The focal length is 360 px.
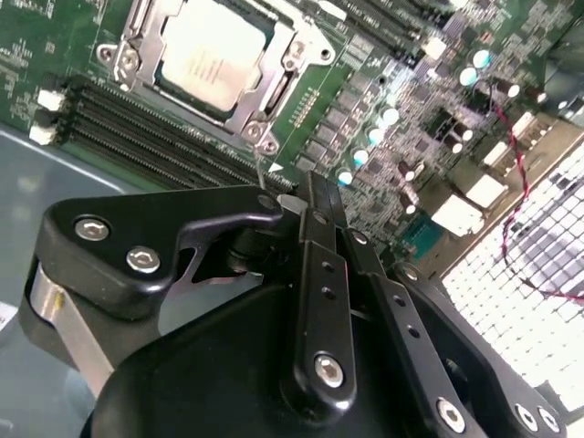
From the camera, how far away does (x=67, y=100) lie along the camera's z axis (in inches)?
6.99

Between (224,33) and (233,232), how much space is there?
110 millimetres

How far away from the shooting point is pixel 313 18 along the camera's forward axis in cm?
17.0

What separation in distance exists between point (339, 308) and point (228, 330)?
0.081 ft

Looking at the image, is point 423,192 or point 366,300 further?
point 423,192

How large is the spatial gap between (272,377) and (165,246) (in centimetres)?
3.5

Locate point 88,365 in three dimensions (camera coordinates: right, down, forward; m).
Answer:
(-0.038, 0.028, 0.067)

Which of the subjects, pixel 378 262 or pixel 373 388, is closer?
pixel 373 388

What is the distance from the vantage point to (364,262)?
0.358 ft

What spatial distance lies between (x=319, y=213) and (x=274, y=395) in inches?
2.75

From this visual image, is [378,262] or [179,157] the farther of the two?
[179,157]

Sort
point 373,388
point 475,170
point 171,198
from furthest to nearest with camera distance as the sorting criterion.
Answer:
point 475,170
point 171,198
point 373,388

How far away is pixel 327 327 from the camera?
72mm

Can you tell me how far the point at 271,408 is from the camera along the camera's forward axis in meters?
0.059

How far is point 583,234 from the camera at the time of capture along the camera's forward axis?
0.143 metres

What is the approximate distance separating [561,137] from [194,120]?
18.3 centimetres

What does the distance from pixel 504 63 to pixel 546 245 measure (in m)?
0.093

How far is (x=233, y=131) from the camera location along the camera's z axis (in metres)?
0.193

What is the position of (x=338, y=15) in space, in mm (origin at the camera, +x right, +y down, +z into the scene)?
(22, -95, 169)

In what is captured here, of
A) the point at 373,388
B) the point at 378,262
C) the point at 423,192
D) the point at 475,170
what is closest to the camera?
the point at 373,388

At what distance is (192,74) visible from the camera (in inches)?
6.93

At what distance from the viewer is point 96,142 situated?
0.654 feet

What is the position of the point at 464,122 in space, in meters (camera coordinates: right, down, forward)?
(0.094, -0.051, 0.194)
